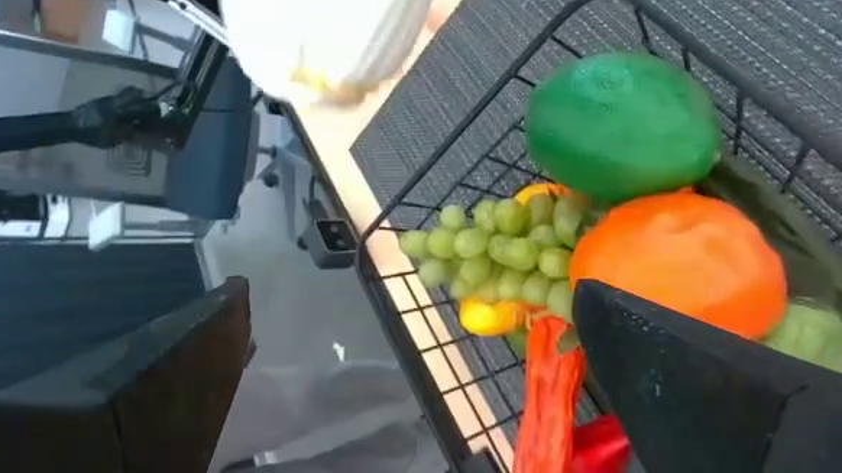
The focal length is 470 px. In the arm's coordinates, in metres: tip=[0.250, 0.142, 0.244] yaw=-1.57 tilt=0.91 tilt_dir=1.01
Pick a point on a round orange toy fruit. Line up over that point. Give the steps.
Round orange toy fruit: pixel (676, 249)
Going straight down, the gripper lands at: (705, 269)
Offset right in the image ≈ 0.020 m, after correcting for the viewing angle (in raw pixels, the point is left of the landing spot)
Offset up in the image ≈ 0.012 m
Image right, in the arm's axes = (cos(yaw), sin(yaw)) = (cos(-1.57), sin(-1.57)) = (0.001, -1.000)
Image up, in the arm's axes = (-sin(yaw), cos(yaw)) = (1.000, 0.001)
Move = offset right * image right + offset up * image up = 0.020 * (0.001, -1.000) + 0.012 * (1.000, 0.001) = (0.012, -0.020) m
Goal = tip + move = (0.250, 0.142) + (0.012, -0.020) = (0.262, 0.122) m
Length of the move = sqrt(0.012^2 + (-0.020)^2) = 0.023 m
Lined up already (within 0.02 m)? 0.023 >= 0.02, so no
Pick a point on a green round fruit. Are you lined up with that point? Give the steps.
Green round fruit: pixel (621, 116)
Going straight down, the gripper lands at: (705, 269)
Offset right in the image ≈ 0.001 m
Offset up in the image ≈ 0.068 m
Image right, in the arm's axes = (cos(yaw), sin(yaw)) = (cos(-1.57), sin(-1.57)) = (0.001, -1.000)
Image up, in the arm's axes = (-sin(yaw), cos(yaw)) = (1.000, 0.001)
Move = offset right * image right + offset up * image up = 0.001 * (0.001, -1.000) + 0.068 * (1.000, 0.001) = (0.068, -0.001) m
Goal = tip + move = (0.250, 0.142) + (0.068, -0.001) = (0.318, 0.141) m
Length of the move = sqrt(0.068^2 + (-0.001)^2) = 0.068 m
Lined up (within 0.02 m)? 0.068 >= 0.02, so no
